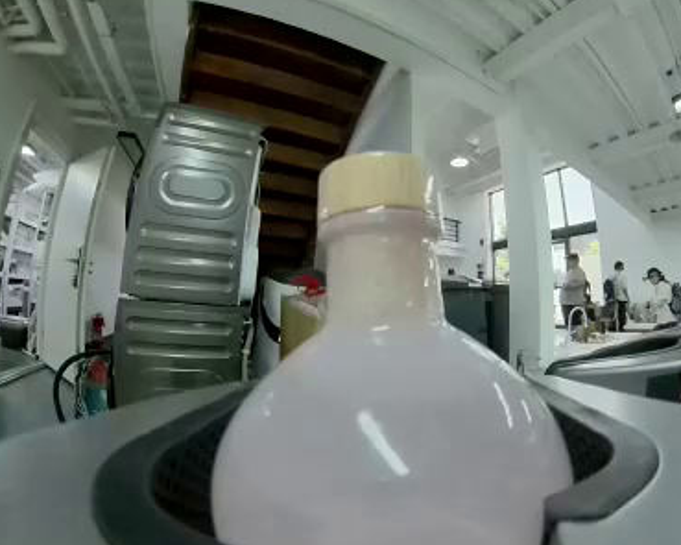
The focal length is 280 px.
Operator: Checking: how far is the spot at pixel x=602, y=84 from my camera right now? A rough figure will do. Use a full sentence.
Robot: The spot at pixel x=602, y=84 lies at roughly 132 cm from the camera.
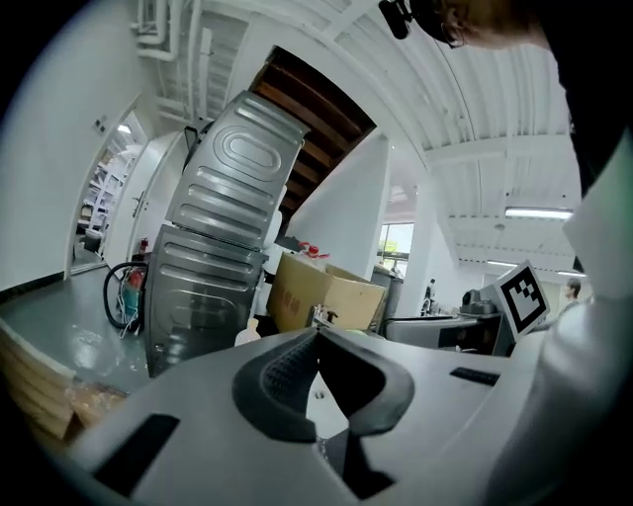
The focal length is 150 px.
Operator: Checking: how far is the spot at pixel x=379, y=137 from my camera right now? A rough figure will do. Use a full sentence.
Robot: The spot at pixel x=379, y=137 lies at roughly 136 cm from the camera.
